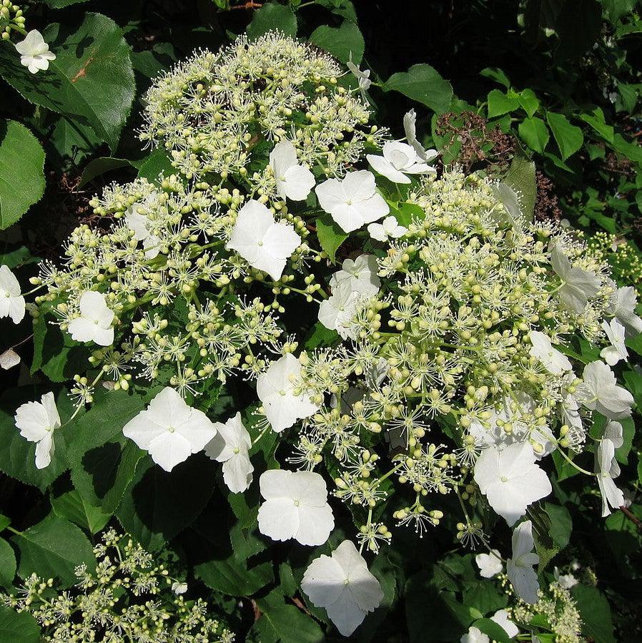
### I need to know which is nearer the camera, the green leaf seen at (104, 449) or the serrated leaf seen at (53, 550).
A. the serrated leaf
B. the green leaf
B.

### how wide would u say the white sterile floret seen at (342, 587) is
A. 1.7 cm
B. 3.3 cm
B.

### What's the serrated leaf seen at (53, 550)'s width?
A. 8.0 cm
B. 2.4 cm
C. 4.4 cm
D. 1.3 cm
C.

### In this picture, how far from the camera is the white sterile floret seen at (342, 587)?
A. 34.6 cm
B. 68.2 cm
A.

